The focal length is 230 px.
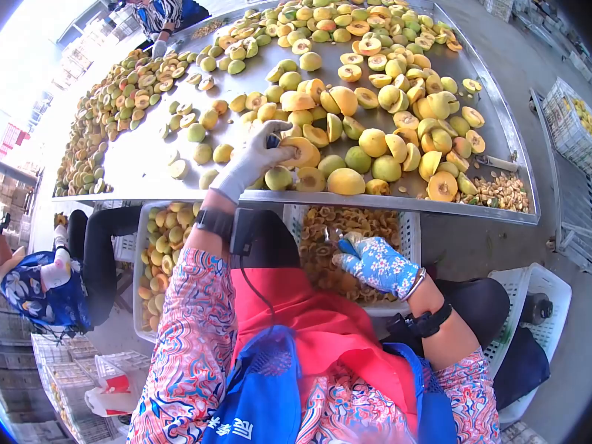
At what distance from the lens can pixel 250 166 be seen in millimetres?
349

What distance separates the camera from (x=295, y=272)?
48.4 cm

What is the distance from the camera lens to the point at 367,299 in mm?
572

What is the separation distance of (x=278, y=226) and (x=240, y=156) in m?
0.234

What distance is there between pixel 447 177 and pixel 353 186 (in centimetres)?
19.8

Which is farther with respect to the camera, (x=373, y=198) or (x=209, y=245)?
(x=373, y=198)

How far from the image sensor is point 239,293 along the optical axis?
18.02 inches

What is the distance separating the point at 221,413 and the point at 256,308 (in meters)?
0.277

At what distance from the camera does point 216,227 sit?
324 mm

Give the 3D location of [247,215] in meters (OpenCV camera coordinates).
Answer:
(-0.071, -0.010, 0.325)

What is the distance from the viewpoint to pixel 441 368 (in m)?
0.233

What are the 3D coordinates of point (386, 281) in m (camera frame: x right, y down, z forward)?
(0.126, 0.082, 0.292)

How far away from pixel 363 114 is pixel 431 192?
0.252 metres

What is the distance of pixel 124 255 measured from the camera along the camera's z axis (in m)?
0.815

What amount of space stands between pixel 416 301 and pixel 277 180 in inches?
12.82

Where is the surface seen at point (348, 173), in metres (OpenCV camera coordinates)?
(0.093, -0.086, 0.393)

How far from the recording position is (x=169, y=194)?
1.937 feet

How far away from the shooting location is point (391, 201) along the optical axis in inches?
14.45

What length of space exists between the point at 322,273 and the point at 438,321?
1.324 ft

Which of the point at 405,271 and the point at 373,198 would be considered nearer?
the point at 405,271
